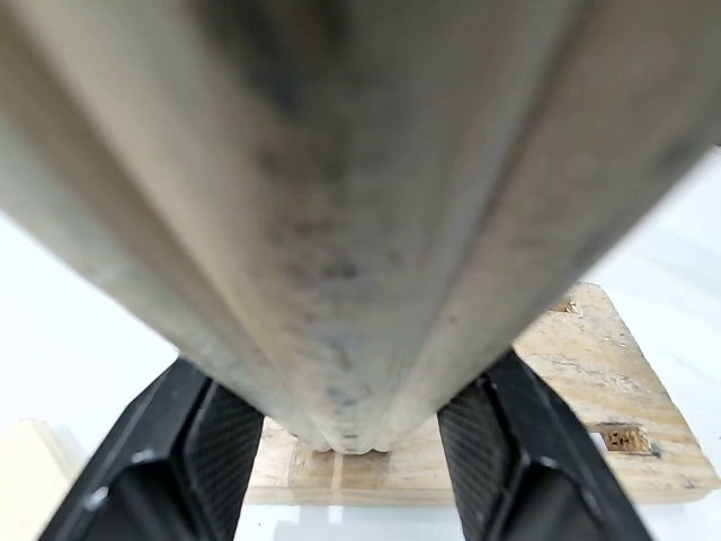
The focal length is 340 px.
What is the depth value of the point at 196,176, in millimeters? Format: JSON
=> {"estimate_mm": 30}
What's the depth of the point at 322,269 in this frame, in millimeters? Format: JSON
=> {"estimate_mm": 38}
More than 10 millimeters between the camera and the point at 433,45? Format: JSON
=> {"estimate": true}
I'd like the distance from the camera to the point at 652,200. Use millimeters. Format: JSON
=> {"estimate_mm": 35}
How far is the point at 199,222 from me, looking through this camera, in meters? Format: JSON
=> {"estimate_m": 0.034}
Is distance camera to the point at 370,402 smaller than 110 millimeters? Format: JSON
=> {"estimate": true}
